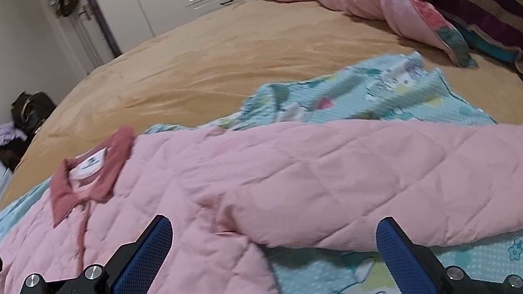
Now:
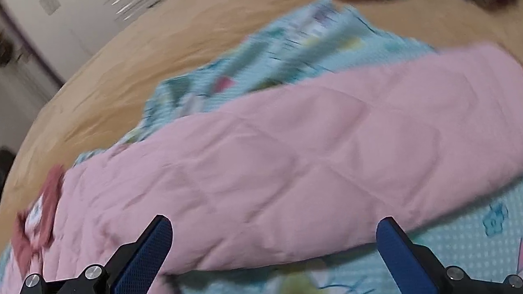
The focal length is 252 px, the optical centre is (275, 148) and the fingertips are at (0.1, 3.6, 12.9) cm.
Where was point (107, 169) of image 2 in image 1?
[203, 146]
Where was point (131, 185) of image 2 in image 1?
[245, 167]
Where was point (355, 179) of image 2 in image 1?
[438, 201]
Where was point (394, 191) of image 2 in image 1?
[461, 214]
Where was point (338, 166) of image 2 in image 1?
[427, 189]
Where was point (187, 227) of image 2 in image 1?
[319, 210]
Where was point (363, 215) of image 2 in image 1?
[443, 225]
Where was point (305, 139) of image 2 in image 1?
[403, 165]
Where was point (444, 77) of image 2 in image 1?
[499, 144]
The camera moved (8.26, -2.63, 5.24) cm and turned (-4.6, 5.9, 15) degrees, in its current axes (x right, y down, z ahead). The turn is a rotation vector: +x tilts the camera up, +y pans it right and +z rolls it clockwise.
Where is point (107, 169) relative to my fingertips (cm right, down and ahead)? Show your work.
Match in image 1: (203, 146)
Lens distortion: too large to triangulate
Estimated depth ≈ 26.2 cm
Right of the camera ≈ -20.8 cm
Down from the camera ≈ 2.6 cm
From the fingertips = (right, down, depth) - fingertips = (-20.8, 2.6, 26.2) - (0.1, 3.6, 12.9) = (-20.9, -1.0, 13.3) cm
Between the fingers? no
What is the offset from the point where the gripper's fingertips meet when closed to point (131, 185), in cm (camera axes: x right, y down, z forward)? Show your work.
Match in image 1: (245, 167)
Lens distortion: too large to triangulate
Estimated depth ≈ 19.8 cm
Right of the camera ≈ -12.8 cm
Down from the camera ≈ 3.3 cm
From the fingertips = (right, down, depth) - fingertips = (-12.8, 3.3, 19.8) - (0.1, 3.6, 12.9) = (-12.9, -0.3, 6.9) cm
Between the fingers? no
